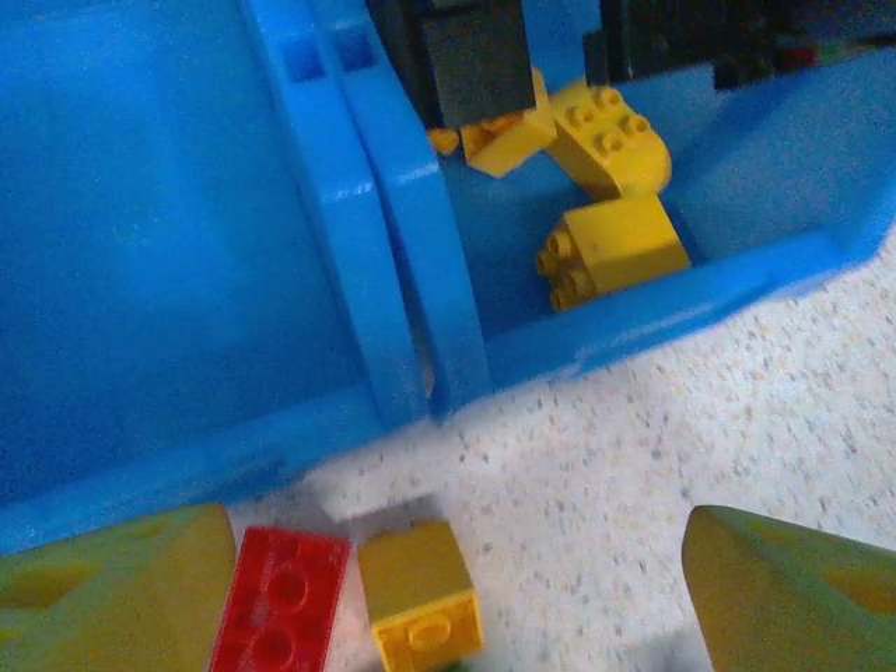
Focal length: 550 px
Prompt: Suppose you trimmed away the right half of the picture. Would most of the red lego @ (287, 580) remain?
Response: yes

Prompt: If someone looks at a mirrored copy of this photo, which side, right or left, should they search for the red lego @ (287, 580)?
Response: right

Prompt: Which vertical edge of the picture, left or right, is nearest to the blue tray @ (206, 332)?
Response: left

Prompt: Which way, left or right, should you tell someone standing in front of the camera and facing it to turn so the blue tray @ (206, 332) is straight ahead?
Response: right

